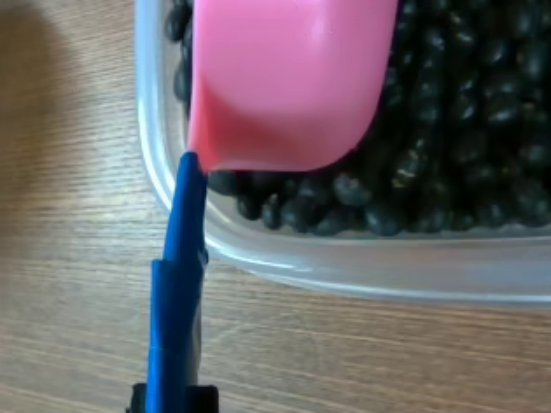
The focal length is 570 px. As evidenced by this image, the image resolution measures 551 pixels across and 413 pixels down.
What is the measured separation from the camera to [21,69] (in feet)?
0.87

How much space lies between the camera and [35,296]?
256mm

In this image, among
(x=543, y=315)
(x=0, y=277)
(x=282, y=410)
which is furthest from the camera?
(x=0, y=277)

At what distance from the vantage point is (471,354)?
18.2 centimetres

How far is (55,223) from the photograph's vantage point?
0.25 m

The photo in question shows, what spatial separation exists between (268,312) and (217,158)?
96 mm

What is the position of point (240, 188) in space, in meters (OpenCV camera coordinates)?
(-0.009, -0.005, 0.147)

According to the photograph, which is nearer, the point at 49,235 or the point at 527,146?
the point at 527,146

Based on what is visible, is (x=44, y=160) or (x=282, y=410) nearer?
(x=282, y=410)

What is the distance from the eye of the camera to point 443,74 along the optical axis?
0.16m

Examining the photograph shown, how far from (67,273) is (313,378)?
12.2 centimetres

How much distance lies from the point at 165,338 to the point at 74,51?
0.689 ft

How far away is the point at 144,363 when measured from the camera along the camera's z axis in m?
0.23

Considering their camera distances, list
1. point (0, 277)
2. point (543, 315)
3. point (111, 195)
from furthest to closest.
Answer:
point (0, 277), point (111, 195), point (543, 315)

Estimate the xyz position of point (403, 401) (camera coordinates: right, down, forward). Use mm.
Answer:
(40, 63, 189)

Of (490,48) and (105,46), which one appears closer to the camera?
(490,48)

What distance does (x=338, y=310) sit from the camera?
199mm

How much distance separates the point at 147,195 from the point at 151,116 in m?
0.09

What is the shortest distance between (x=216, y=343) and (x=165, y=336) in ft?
0.46

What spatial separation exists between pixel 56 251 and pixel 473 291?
0.635ft

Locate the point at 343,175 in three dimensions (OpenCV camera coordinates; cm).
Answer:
(1.6, -0.7, 14.4)

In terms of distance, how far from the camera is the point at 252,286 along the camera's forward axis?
0.21 m

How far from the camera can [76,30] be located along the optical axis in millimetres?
253
